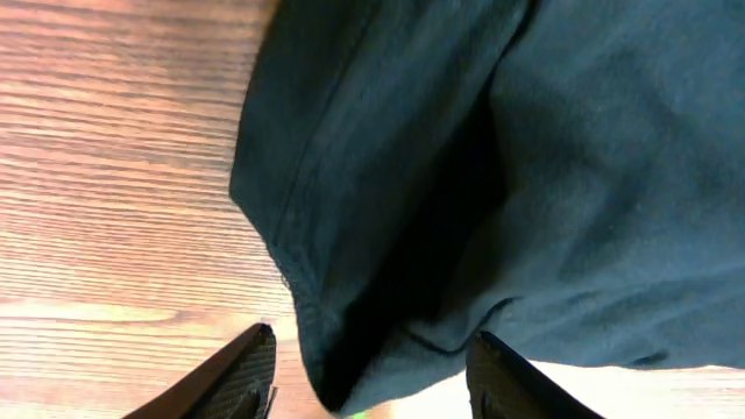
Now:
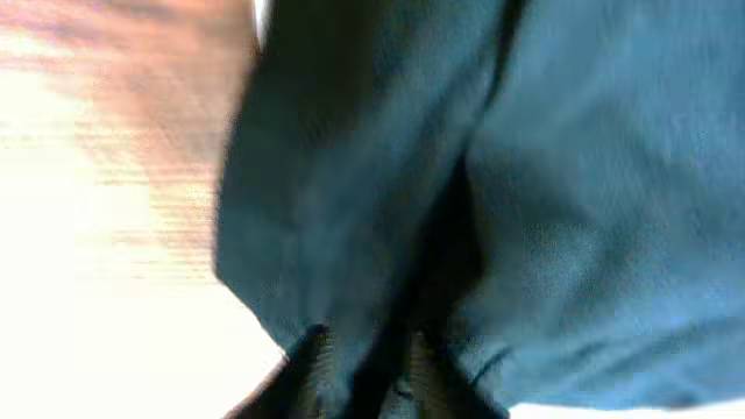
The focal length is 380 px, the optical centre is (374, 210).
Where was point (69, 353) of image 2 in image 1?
[73, 265]
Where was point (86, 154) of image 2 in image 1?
[111, 52]
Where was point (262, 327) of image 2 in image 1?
[268, 251]
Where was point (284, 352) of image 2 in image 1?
[288, 283]
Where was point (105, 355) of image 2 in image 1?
[108, 271]
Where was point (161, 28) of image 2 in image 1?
out of view
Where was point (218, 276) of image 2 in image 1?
[230, 193]
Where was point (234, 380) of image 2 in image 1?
[232, 306]
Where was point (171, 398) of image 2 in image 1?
[169, 321]
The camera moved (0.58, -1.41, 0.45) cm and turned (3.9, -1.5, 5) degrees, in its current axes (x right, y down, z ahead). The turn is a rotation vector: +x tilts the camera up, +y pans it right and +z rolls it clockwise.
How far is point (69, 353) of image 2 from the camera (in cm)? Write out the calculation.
Match in image 1: (73, 265)
Lens distortion: small
Without the rotation = (73, 265) rotated by (-3.9, 1.5, -5) degrees = (92, 316)
Disparity in y = 316 - 353 = -37 px
Pixels from centre = 316 - 210 = 106 px
Depth = (focal length · move down - pixels from centre · move ahead) / disparity = (380 · (-1.41) - 106 · 0.45) / (-37) = (-535.8 - 47.7) / (-37) = -583.5 / (-37) = 15.8 cm
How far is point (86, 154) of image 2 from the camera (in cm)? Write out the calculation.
Match in image 1: (111, 52)
Lens distortion: small
Without the rotation = (111, 52) rotated by (-3.9, 1.5, -5) degrees = (120, 106)
Disparity in y = 106 - 154 = -48 px
Pixels from centre = 106 - 210 = -104 px
Depth = (focal length · move down - pixels from centre · move ahead) / disparity = (380 · (-1.41) - (-104) · 0.45) / (-48) = (-535.8 - (-46.8)) / (-48) = -489 / (-48) = 10.2 cm
